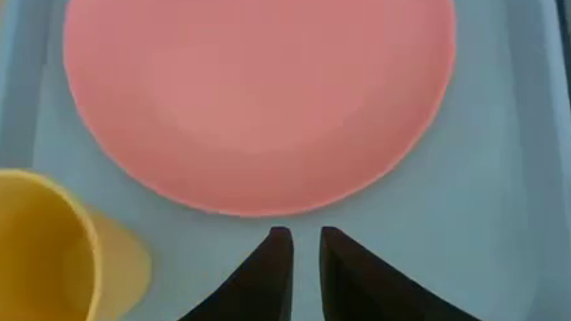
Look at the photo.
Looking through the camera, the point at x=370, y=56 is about 27 cm away.
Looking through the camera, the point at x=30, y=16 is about 26 cm away.
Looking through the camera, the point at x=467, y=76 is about 26 cm away.
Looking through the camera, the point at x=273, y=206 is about 23 cm away.
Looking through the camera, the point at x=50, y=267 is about 22 cm away.
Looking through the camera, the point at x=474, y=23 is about 27 cm away.
